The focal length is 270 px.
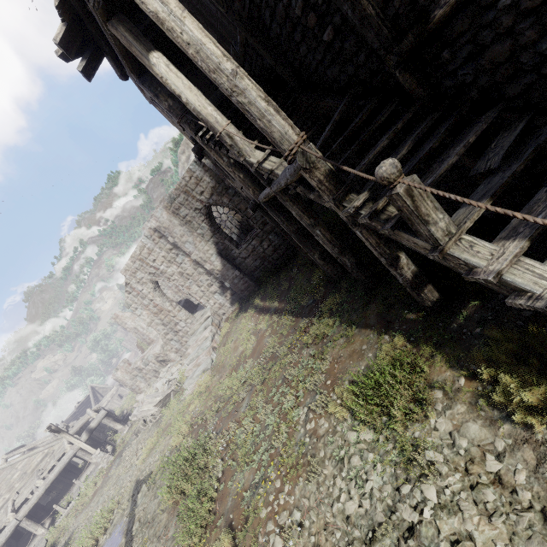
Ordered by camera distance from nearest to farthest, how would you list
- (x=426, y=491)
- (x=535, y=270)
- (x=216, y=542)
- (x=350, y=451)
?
(x=535, y=270)
(x=426, y=491)
(x=350, y=451)
(x=216, y=542)

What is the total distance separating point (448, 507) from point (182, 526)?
6.17m

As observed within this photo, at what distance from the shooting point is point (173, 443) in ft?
35.8

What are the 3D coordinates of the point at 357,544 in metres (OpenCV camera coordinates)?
(1.11, 3.57, 3.59)

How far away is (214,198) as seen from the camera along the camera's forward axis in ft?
50.3

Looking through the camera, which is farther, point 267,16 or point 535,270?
point 267,16

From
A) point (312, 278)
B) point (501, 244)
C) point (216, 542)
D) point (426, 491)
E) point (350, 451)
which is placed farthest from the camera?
point (312, 278)

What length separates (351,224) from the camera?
4676 millimetres

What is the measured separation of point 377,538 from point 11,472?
28007mm

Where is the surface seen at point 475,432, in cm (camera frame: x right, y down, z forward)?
(251, 198, 340)

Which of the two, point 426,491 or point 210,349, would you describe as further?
point 210,349

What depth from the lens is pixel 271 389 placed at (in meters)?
7.85

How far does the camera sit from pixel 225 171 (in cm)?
1003

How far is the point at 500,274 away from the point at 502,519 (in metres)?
2.43

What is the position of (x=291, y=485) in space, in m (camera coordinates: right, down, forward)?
(0.34, 3.96, 5.11)

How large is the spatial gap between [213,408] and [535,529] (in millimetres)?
10682

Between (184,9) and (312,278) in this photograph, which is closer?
(184,9)

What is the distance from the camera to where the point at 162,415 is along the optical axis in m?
16.2

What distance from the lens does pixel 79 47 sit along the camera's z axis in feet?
22.0

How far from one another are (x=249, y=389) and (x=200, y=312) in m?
11.3

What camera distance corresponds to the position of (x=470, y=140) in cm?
363

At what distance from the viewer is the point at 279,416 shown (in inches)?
271

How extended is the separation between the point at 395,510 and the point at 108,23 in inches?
389
